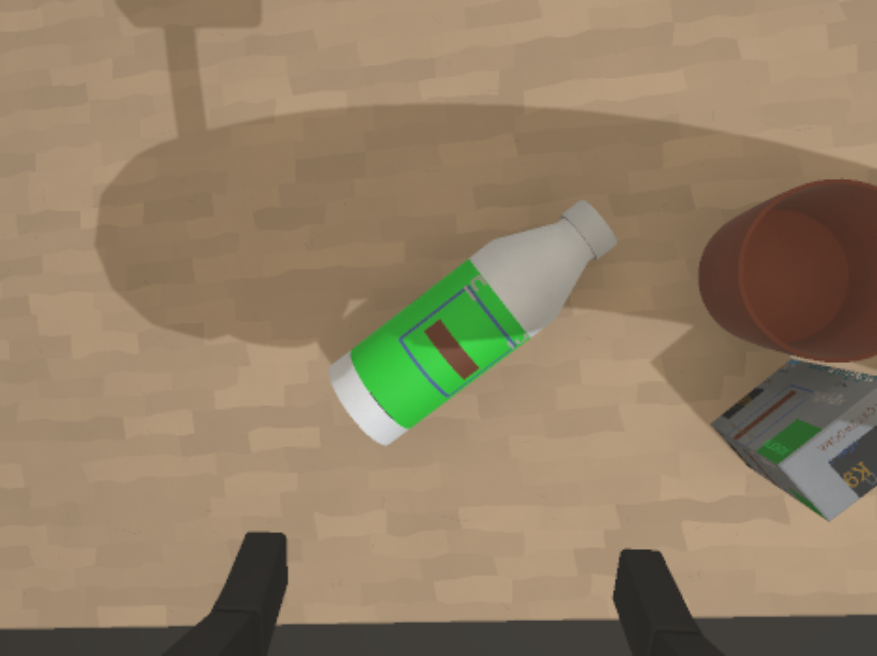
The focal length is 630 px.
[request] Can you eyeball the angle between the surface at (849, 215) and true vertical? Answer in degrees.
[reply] ~3°.
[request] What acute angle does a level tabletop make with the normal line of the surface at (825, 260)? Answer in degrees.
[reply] ~90°.
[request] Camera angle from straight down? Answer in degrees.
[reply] ~6°.
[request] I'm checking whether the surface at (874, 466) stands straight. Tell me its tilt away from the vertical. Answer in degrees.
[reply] ~90°.
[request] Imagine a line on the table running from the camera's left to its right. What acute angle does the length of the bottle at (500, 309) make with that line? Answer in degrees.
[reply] ~38°.
